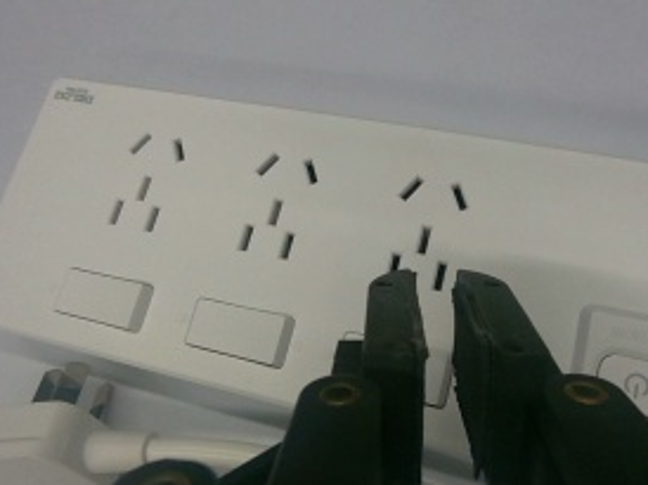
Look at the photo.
the switch at 102,299 width, estimated	1.4 centimeters
the power button at 646,379 range from camera	12.1 centimeters
the plug at 13,455 range from camera	12.9 centimeters
